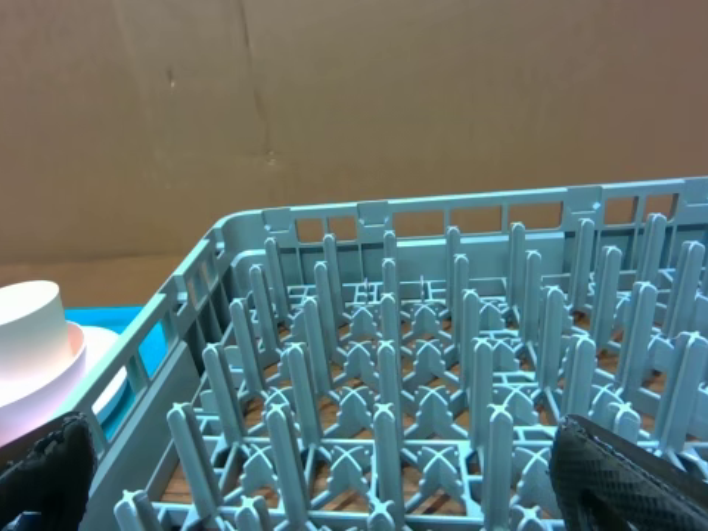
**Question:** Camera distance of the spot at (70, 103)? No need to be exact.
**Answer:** 22 inches.

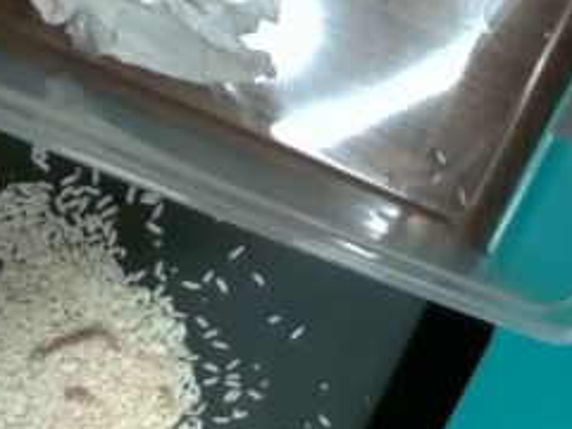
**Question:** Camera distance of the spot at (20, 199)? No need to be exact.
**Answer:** 11 inches.

